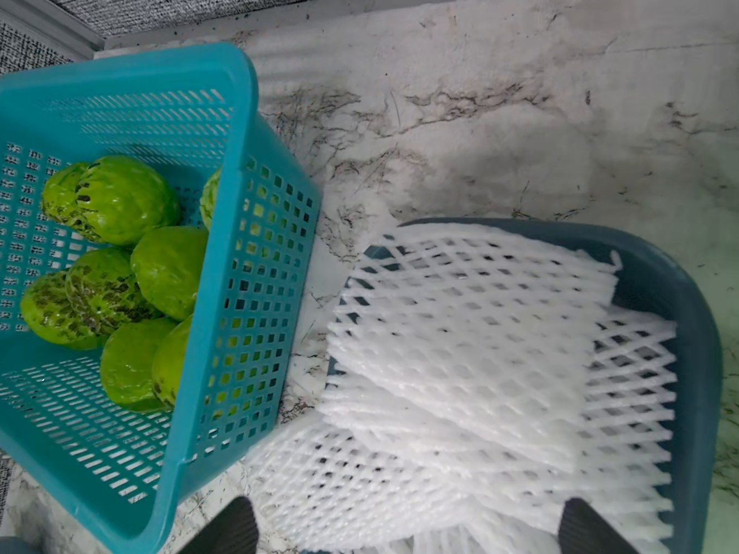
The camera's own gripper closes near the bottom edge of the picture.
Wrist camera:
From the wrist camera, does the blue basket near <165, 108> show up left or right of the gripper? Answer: left
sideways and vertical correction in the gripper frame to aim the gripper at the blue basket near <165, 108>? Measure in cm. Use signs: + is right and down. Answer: (-17.5, -9.3)
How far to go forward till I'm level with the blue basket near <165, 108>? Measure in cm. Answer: 22.4
